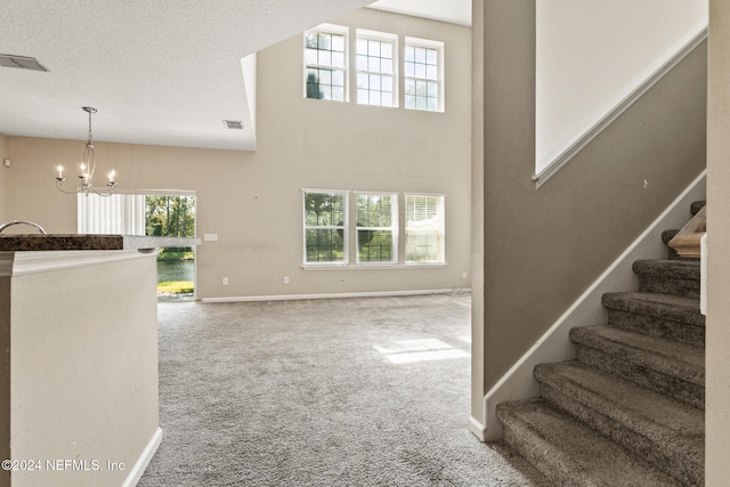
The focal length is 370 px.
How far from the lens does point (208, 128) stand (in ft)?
17.0

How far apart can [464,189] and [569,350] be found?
5916mm

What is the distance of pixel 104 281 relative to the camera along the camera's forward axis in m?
1.30

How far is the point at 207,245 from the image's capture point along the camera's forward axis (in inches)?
249

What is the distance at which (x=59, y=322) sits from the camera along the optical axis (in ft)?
3.34

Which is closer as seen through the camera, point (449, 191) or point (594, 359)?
point (594, 359)

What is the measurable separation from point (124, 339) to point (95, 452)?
15.9 inches

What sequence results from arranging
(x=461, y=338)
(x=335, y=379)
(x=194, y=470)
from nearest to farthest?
1. (x=194, y=470)
2. (x=335, y=379)
3. (x=461, y=338)

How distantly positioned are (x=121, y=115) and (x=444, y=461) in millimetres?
5233

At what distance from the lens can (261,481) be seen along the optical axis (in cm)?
161

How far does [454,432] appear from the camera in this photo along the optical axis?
200 centimetres

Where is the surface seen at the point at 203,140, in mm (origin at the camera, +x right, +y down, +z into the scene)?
(-2549, -1621, 5836)

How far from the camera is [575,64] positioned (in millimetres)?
2215

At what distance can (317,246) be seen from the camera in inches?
274

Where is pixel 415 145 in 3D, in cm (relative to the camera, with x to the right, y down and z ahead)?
(101, -195, 736)

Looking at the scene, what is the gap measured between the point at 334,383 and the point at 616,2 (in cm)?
310

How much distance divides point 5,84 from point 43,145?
2.54 meters

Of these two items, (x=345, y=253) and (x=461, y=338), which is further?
(x=345, y=253)

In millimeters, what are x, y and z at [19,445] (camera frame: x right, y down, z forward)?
(-797, 466, 854)

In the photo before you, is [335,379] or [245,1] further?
[335,379]

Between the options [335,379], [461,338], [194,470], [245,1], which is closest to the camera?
[194,470]

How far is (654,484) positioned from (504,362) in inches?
29.5

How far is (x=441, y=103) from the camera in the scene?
7.61 m
